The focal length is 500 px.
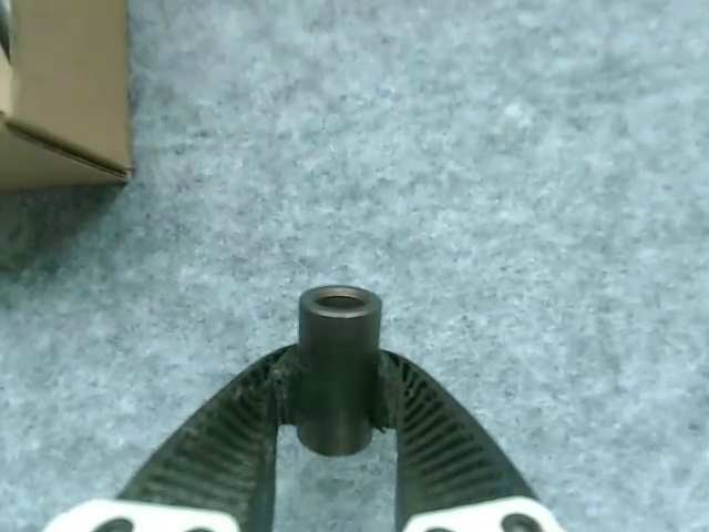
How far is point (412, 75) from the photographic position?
14.9cm

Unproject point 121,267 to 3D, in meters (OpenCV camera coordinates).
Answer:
(-0.076, 0.000, 0.155)

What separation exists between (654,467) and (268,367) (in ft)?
0.356

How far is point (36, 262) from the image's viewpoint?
0.518 ft

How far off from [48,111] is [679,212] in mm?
164

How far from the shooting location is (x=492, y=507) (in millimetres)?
76

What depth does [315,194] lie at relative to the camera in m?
0.150

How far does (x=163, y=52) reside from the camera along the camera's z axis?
15.7 centimetres

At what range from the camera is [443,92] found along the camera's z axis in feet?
0.484

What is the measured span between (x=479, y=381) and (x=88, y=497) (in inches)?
4.86

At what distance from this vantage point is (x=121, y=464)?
5.99 inches

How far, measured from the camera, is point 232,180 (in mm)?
153

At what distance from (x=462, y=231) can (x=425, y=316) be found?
27mm

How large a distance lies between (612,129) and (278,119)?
9.7 cm

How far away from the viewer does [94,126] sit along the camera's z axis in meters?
0.134

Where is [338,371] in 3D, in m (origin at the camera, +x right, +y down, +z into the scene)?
(-0.006, 0.023, 0.110)

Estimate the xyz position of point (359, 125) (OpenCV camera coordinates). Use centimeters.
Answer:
(-0.2, -4.2, 14.9)
